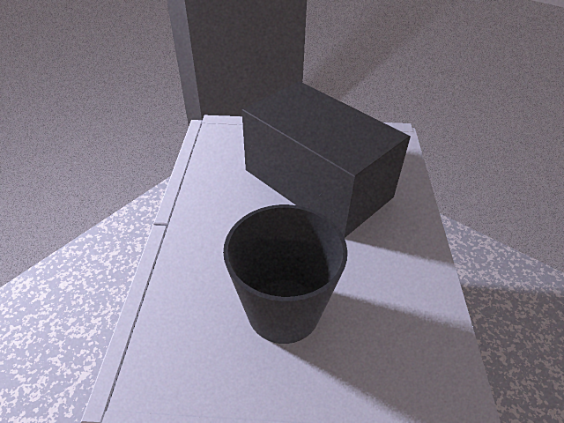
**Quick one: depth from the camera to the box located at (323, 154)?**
Roughly 35.2 cm.

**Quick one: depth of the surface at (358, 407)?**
Roughly 28.2 cm.

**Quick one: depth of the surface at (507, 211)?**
Roughly 179.7 cm.

